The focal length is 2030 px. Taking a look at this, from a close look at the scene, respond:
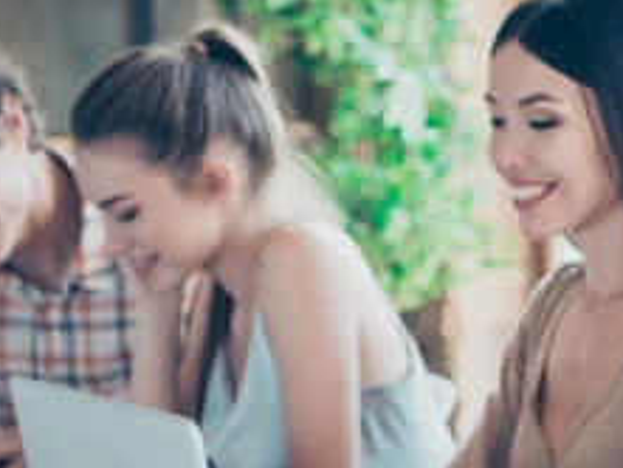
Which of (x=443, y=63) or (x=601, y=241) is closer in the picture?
(x=601, y=241)

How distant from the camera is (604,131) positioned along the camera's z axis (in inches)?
83.8

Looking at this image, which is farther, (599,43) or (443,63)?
(443,63)

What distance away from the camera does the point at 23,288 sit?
9.76 feet

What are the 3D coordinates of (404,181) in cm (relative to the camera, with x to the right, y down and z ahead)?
(20, -11, 438)

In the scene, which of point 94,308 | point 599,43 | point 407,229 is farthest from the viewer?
point 407,229

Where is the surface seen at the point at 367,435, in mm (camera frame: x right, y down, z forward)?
(71, 255, 2564)

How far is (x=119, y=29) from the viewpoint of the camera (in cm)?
500

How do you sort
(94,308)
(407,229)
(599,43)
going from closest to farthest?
(599,43), (94,308), (407,229)

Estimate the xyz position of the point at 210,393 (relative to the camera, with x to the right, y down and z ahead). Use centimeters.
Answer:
(-13, 20, 262)

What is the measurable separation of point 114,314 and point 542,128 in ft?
3.28

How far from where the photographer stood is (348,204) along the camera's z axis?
4.46 meters

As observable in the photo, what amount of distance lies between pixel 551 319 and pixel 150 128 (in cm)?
56

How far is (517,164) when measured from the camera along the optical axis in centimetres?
215

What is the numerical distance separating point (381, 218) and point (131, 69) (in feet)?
6.18

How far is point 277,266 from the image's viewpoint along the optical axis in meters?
2.44

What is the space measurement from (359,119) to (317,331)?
208 cm

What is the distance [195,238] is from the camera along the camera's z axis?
2.53 meters

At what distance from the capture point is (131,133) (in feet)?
8.22

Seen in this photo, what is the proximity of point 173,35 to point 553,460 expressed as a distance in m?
3.00

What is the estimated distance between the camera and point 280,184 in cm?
260

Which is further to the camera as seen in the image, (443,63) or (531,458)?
(443,63)

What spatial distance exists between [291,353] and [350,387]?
8 cm
